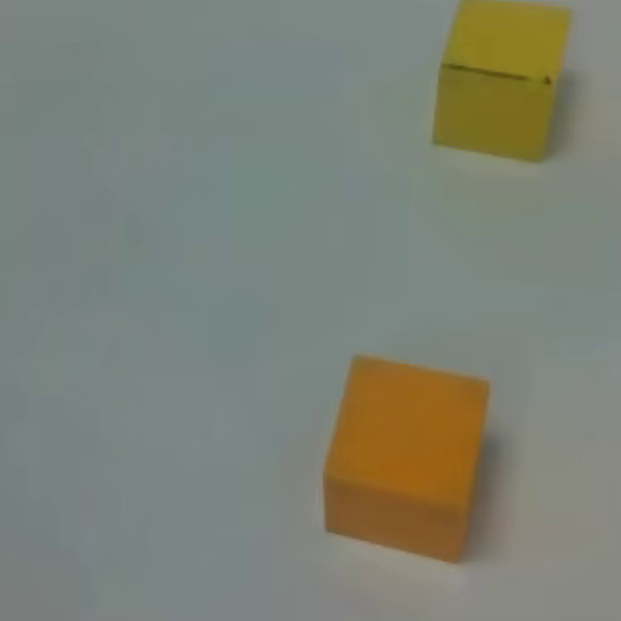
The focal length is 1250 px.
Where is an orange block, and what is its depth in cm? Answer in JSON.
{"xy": [410, 426], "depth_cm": 35.3}
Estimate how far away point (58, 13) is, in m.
0.53
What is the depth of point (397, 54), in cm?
50.2
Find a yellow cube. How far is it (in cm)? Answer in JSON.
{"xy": [502, 66], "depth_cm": 43.4}
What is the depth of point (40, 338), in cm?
42.4
